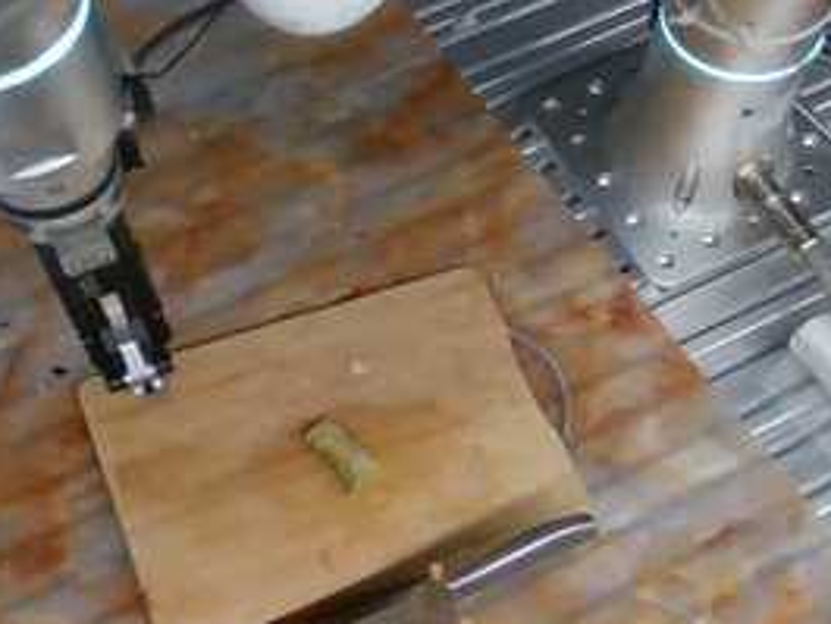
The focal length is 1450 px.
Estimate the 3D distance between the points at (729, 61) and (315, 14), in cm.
55.7
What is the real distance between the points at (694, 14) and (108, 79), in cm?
52.4
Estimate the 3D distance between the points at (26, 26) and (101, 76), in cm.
6.4
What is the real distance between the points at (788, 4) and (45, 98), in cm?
57.8
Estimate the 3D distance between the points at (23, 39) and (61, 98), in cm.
4.2
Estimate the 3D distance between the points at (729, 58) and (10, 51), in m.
0.609
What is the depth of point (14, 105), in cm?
66.5
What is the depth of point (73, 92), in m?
0.677
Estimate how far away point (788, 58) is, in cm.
106.9
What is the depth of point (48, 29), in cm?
64.3
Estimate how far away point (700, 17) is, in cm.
105.4
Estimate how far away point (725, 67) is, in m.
1.077
